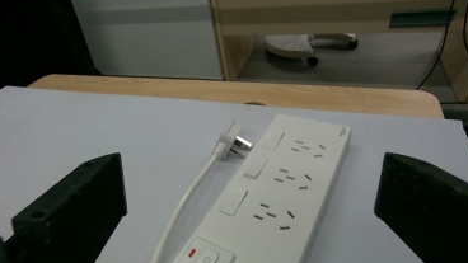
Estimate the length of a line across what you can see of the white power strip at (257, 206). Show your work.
Real size ≈ 8.4 cm
Opposite edges: (223, 193), (315, 228)
Size in pixels = √((315 - 223)² + (228 - 193)²) = 98 px
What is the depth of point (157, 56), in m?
1.671
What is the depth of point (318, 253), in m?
0.225
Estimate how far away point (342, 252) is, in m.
0.222
